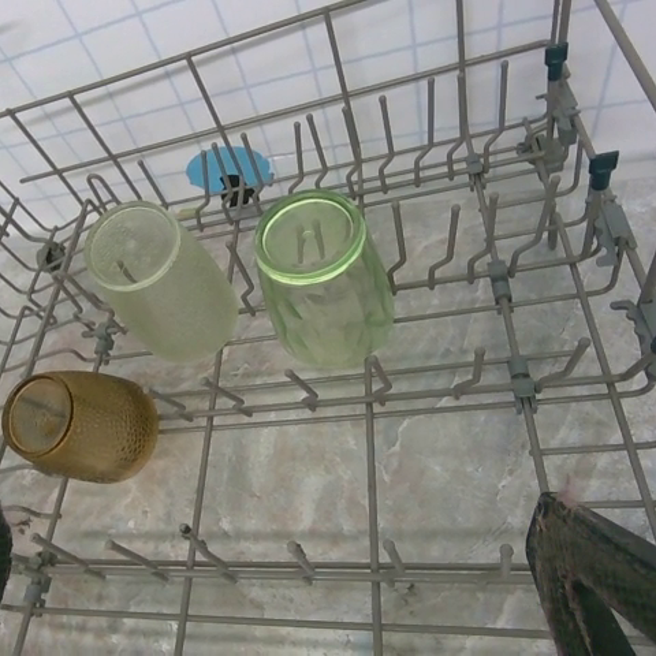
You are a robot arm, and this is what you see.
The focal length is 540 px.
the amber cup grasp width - 65 millimeters
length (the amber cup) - 97 millimeters
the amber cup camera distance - 307 millimeters
